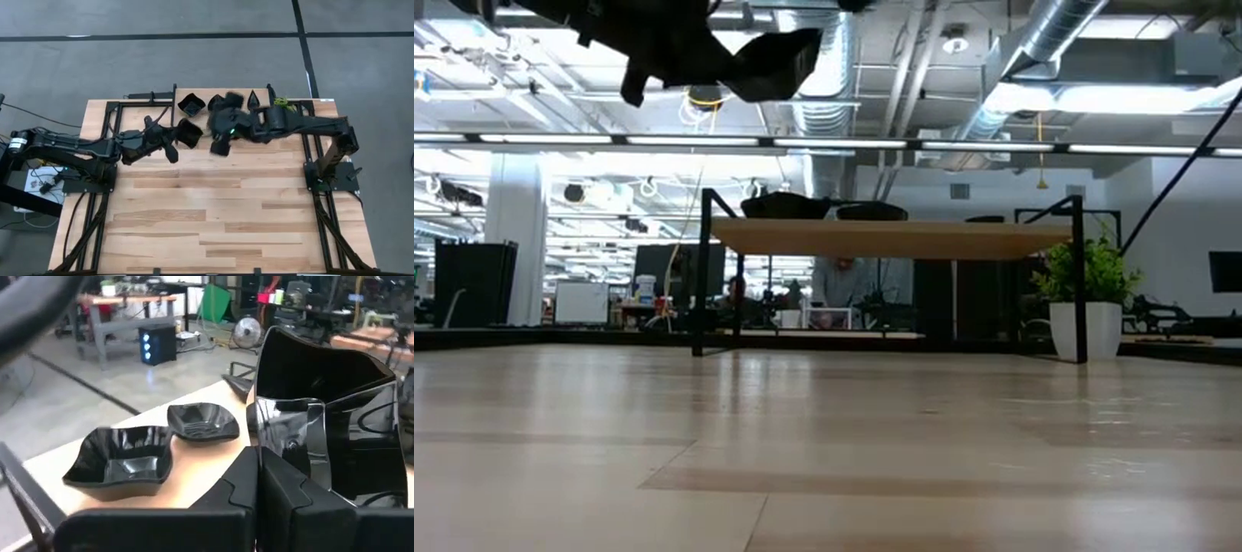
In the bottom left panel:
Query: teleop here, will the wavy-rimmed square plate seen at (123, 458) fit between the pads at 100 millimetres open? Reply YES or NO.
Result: YES.
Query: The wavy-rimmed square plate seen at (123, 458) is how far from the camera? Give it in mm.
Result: Its depth is about 260 millimetres.
